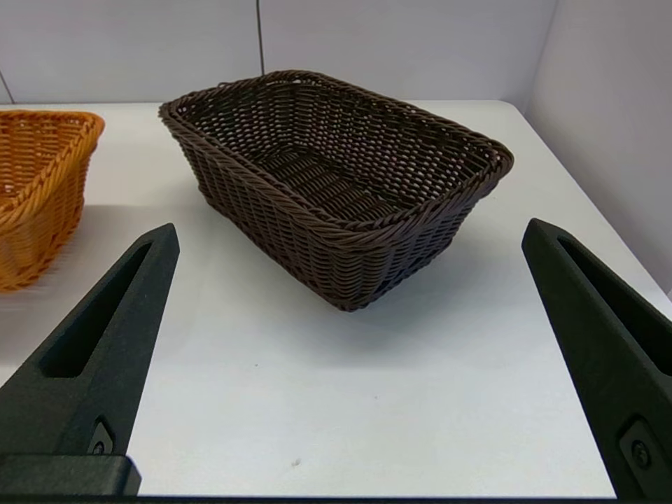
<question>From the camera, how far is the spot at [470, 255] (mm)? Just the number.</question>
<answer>404</answer>
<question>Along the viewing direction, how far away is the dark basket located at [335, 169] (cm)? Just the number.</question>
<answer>50.1</answer>
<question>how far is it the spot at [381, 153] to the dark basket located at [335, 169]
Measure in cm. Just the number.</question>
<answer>6.4</answer>
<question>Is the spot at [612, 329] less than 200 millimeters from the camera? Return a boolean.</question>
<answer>true</answer>
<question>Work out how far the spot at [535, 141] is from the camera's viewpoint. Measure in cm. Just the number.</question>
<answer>57.4</answer>
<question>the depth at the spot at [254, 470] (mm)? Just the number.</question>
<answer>256</answer>
